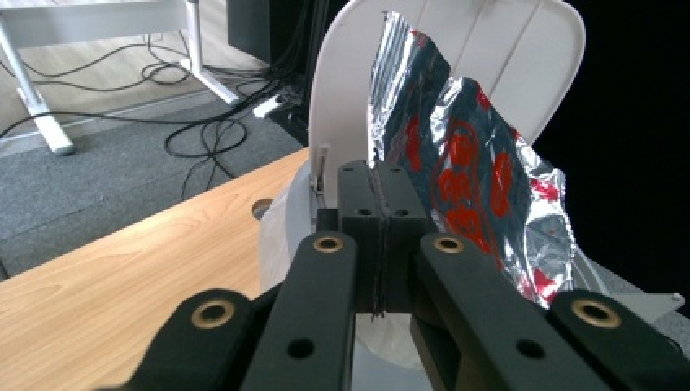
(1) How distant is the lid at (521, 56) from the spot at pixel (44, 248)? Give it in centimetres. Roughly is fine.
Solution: 136 cm
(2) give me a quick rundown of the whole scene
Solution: A black gripper is pointed at a pale bin-like container with its lid up, next to a light wood surface. A crinkled silver wrapper with red and dark printing is at the container's opening. Behind it there's a grey floor with loose black cables and the white legs of another table.
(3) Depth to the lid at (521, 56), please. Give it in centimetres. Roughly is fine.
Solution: 20 cm
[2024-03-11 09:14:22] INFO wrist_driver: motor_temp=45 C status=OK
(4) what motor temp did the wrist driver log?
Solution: It logged a motor temp of 45 C.
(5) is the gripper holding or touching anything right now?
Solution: The jaws look closed, and the shiny foil wrapper is right at them, though I can't tell from this view if it's actually gripped.
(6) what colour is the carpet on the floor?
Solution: Grey
